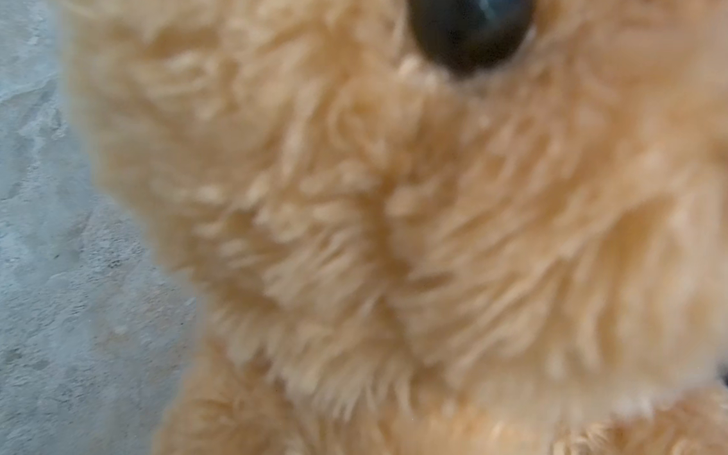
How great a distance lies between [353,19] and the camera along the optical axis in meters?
0.049

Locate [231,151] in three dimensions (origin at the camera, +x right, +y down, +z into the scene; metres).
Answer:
(-0.016, -0.009, 0.057)

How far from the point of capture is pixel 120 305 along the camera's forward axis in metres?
0.261

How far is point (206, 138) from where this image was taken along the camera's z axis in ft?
0.191

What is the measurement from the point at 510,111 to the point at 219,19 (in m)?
0.035

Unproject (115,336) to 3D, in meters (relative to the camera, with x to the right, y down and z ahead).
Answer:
(-0.131, 0.054, 0.251)

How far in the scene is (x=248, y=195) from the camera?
59mm

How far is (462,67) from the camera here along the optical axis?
49mm

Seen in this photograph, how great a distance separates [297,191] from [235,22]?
2.0 cm

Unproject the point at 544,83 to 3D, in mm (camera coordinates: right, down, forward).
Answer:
(21, -15, 46)

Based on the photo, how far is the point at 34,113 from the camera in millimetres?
327

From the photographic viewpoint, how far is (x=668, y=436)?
0.243ft

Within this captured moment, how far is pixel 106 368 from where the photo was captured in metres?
0.241

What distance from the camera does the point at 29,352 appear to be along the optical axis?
0.238 m

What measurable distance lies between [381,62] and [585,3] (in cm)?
2.4
